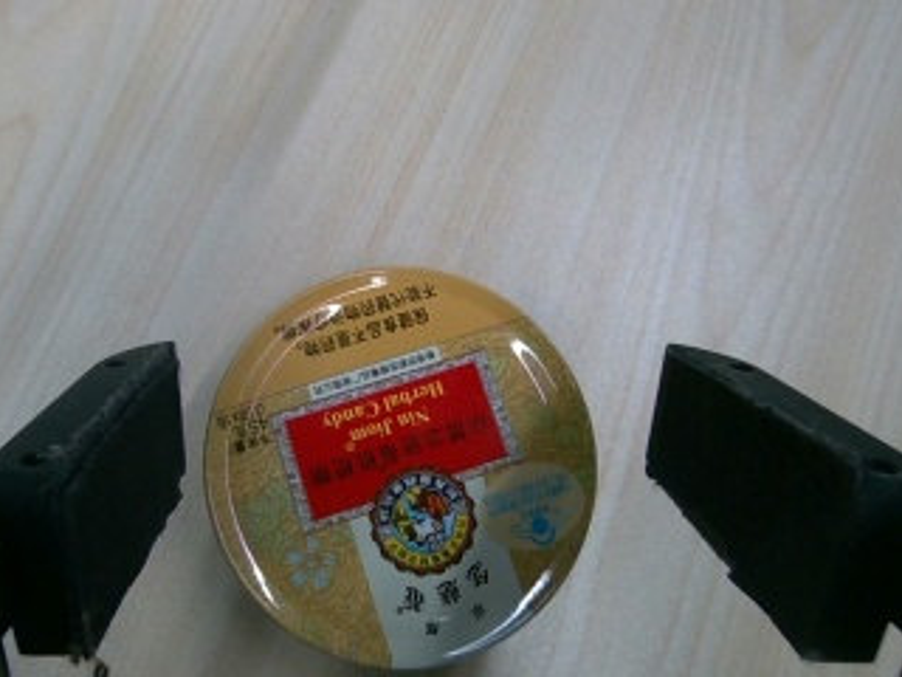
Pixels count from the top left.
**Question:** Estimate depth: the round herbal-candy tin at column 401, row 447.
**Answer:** That's 10.9 centimeters.

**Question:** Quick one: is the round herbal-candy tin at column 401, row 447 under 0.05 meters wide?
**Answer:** Nope

